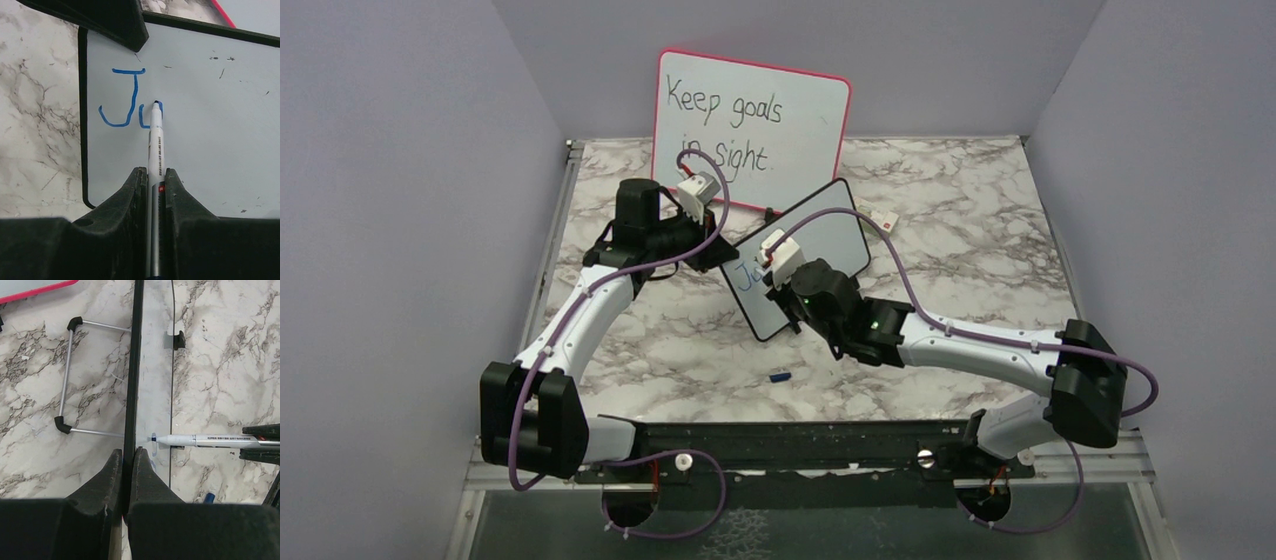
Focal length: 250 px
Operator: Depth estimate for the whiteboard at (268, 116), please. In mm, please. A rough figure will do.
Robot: 199 mm
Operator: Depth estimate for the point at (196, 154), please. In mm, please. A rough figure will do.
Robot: 230 mm
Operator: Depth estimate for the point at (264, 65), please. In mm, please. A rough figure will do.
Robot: 172 mm
